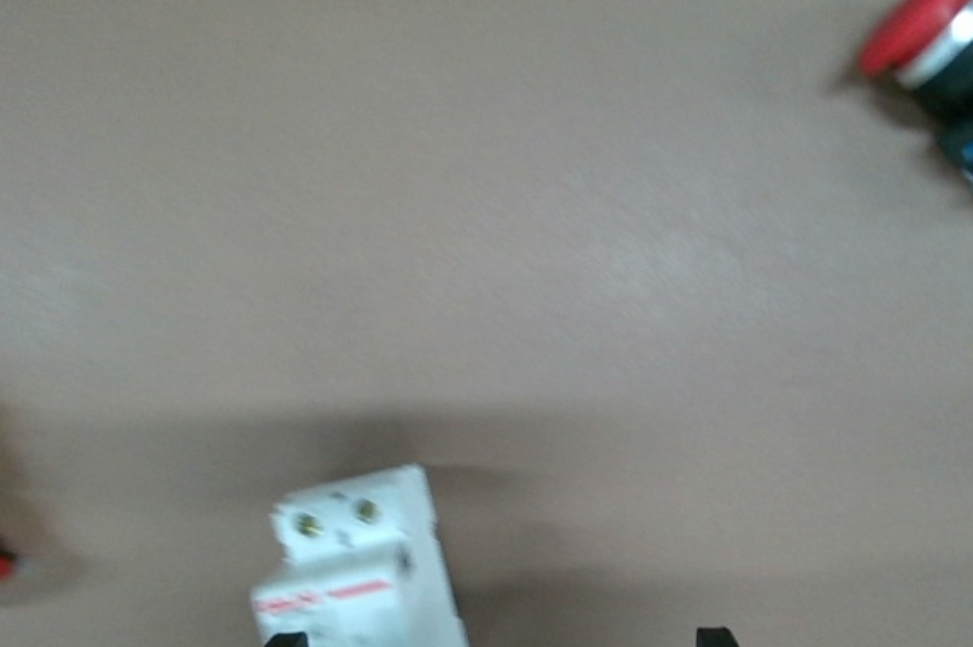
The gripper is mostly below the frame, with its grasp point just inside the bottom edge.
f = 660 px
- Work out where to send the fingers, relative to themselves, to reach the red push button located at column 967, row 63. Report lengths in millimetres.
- Right by 135 millimeters, up by 156 millimeters, forward by 44 millimeters
